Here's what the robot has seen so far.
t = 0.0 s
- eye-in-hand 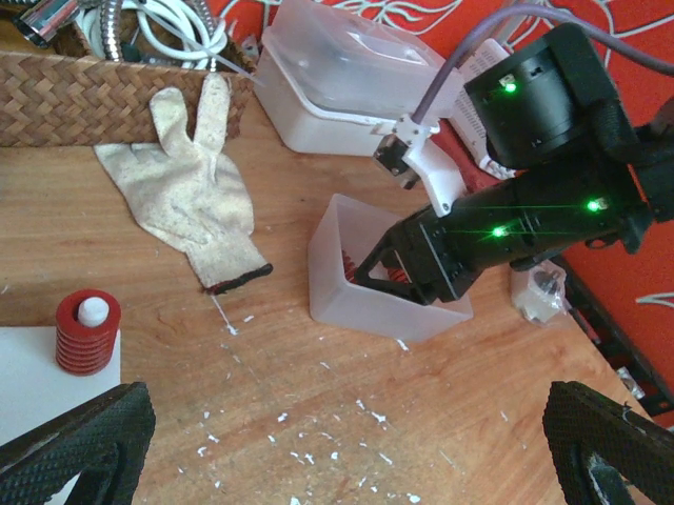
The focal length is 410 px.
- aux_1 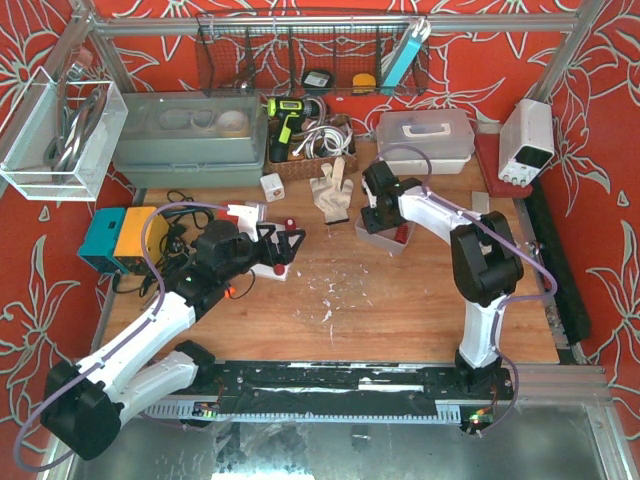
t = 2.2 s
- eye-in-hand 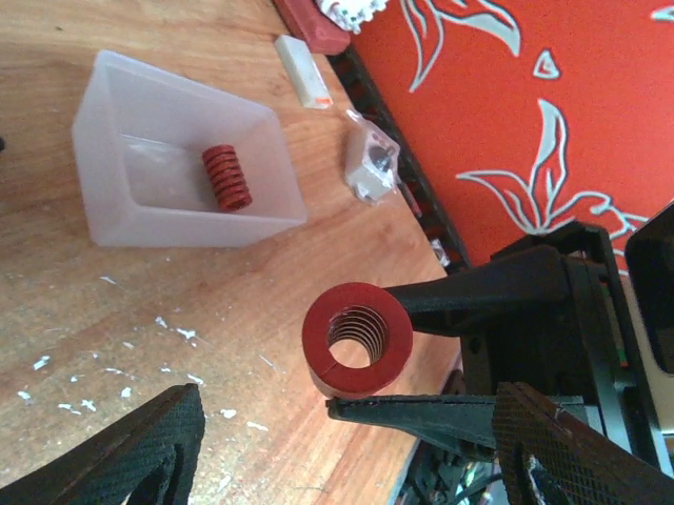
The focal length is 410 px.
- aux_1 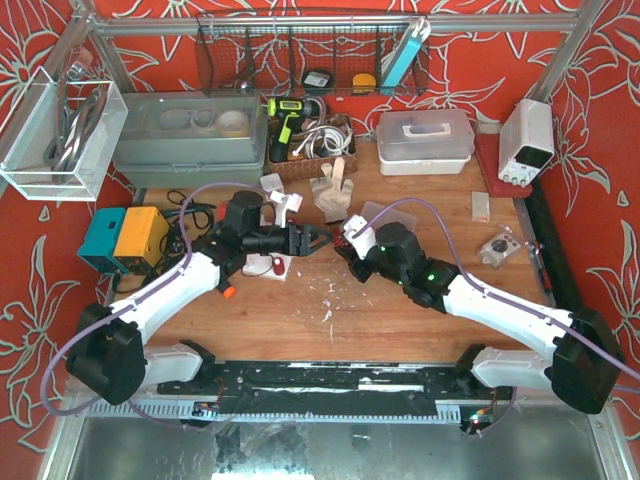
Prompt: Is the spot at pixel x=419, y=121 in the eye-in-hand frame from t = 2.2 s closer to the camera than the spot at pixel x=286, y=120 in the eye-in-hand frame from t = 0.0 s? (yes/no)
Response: no

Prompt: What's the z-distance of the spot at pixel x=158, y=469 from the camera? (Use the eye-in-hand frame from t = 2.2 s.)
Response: ~8.0cm

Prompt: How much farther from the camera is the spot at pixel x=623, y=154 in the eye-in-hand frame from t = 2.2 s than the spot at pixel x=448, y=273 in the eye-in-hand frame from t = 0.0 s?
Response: 29.4cm

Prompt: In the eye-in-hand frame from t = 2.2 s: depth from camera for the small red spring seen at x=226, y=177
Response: ~34.6cm

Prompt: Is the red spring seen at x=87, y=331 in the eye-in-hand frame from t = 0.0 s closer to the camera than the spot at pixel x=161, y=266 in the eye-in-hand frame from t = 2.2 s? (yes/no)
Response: yes

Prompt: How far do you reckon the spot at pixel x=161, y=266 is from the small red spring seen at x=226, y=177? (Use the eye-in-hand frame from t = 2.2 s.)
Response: ~9.4cm

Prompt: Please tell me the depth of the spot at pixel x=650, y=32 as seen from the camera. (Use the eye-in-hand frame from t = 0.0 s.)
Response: ~61.0cm

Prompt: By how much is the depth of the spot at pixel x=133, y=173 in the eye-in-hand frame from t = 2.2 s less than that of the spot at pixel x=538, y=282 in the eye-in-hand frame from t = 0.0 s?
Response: 26.6cm

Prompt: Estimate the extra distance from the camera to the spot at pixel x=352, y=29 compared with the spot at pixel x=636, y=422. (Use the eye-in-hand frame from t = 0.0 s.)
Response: ~43.6cm

